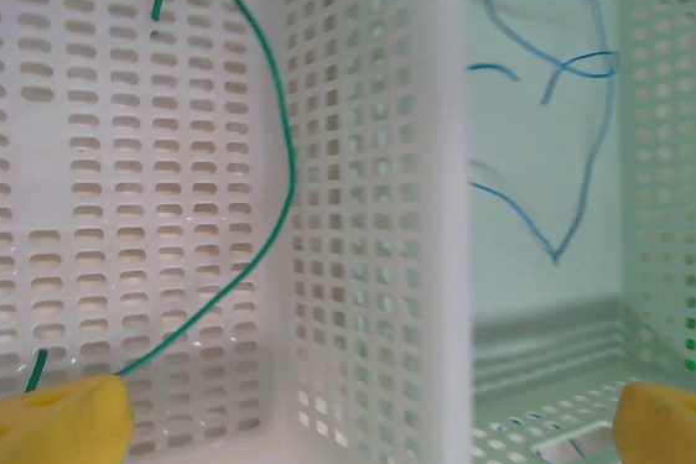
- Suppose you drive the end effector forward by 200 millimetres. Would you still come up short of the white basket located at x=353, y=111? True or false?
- False.
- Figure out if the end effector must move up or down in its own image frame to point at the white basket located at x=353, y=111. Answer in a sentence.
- Shift up, then it points at the white basket located at x=353, y=111.
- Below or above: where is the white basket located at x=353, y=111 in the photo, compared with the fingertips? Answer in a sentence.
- The white basket located at x=353, y=111 appears above the fingertips in the photo.
